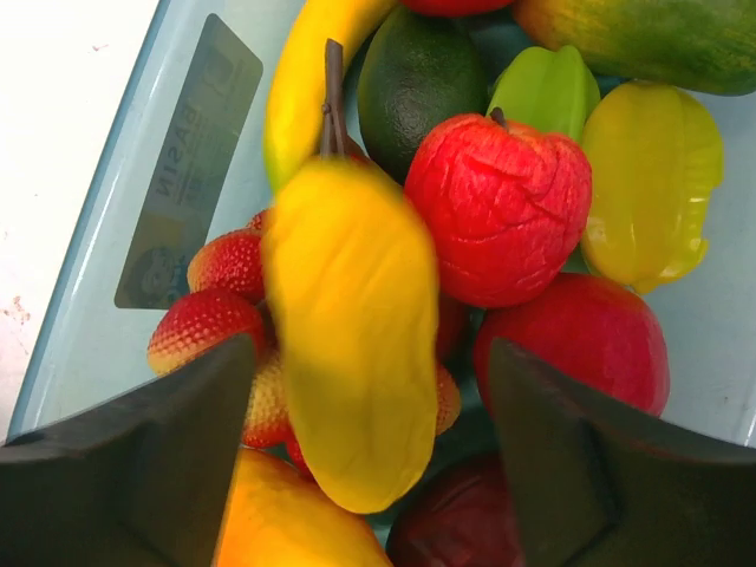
To swap the short yellow fruit @ column 356, row 343 and the strawberries @ column 226, row 266, which way should someone at the camera slide the short yellow fruit @ column 356, row 343, right or left? -> left
If the strawberries @ column 226, row 266 were pushed sideways toward the image's nearest edge, would it go right or left? -> left
